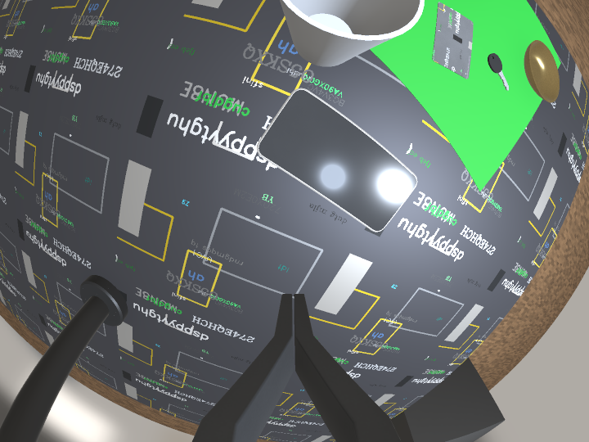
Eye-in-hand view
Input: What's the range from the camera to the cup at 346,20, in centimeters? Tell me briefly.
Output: The distance from the camera to the cup at 346,20 is 17.1 centimeters.
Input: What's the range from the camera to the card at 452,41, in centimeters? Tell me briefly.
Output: The distance from the camera to the card at 452,41 is 17.9 centimeters.
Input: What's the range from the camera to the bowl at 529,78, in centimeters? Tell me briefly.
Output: The distance from the camera to the bowl at 529,78 is 16.9 centimeters.
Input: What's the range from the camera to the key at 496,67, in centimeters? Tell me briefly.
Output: The distance from the camera to the key at 496,67 is 18.3 centimeters.
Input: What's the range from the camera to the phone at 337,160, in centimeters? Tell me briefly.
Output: The distance from the camera to the phone at 337,160 is 22.4 centimeters.
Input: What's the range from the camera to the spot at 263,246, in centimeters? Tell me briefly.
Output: The distance from the camera to the spot at 263,246 is 26.5 centimeters.
